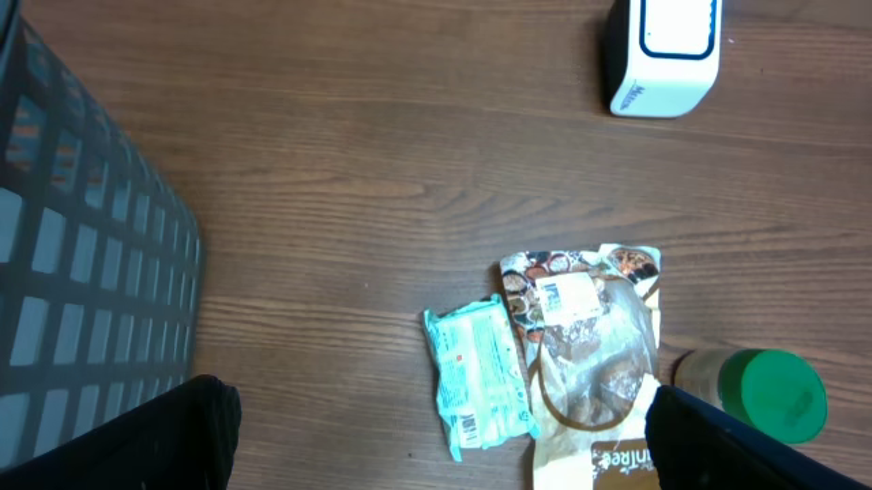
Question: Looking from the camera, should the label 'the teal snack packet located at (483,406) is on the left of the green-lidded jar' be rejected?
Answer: No

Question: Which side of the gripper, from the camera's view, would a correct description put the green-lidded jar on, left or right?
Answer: Right

